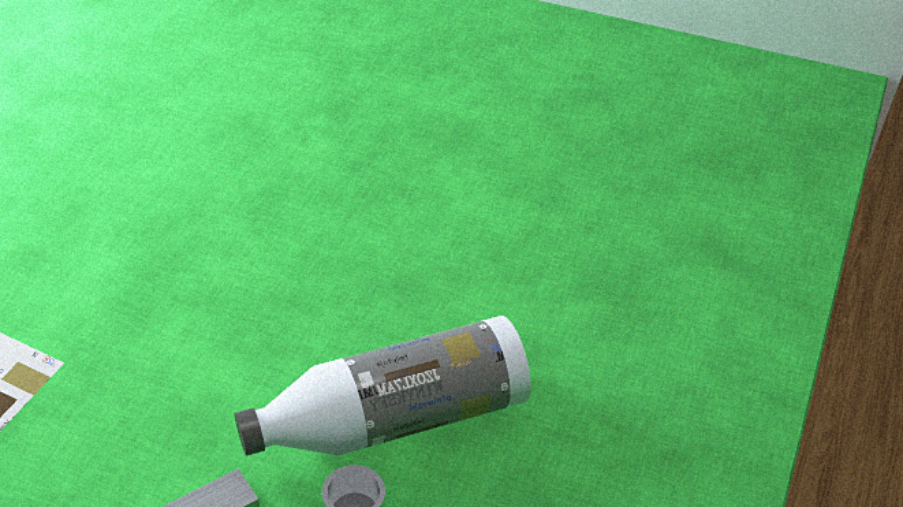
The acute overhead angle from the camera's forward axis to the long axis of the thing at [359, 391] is 67°.
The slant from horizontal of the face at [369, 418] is 61°.
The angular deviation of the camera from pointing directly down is 45°.
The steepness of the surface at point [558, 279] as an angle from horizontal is 0°.
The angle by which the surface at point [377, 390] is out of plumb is 60°.
